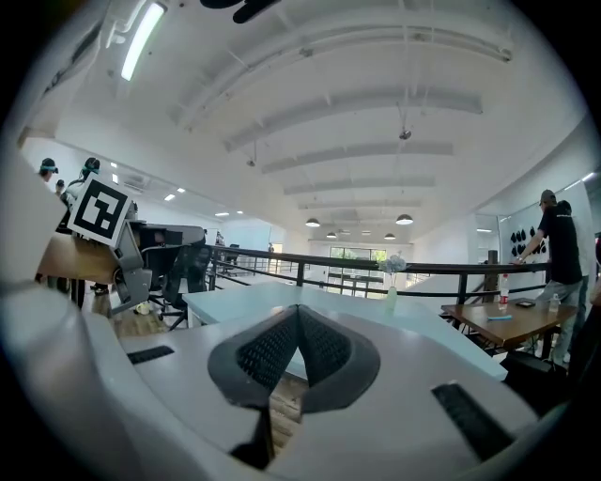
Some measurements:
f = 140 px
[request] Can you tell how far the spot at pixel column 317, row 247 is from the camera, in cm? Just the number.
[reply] 655.6
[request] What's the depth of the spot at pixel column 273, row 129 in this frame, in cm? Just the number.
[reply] 260.7
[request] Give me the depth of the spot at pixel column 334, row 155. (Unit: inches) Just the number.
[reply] 129.9
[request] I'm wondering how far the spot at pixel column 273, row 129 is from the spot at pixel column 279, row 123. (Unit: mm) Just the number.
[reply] 183
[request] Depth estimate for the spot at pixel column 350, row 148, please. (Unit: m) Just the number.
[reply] 3.064
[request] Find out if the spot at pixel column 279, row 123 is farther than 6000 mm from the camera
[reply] No.
